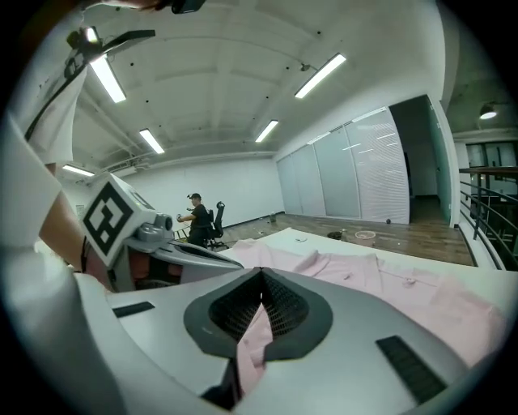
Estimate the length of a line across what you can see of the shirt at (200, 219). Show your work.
Actual span ≈ 39.5 cm
Endpoints: (200, 204), (200, 228)
Span in pixels = 228 - 204 = 24 px
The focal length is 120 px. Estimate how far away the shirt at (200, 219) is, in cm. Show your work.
Depth = focal length * actual span / span in pixels = 120 * 39.5 / 24 = 197.5 cm
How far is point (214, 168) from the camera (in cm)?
386.8
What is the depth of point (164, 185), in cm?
333.4
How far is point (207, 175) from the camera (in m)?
3.80
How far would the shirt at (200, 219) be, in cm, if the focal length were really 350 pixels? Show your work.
Depth = focal length * actual span / span in pixels = 350 * 39.5 / 24 = 576.0 cm
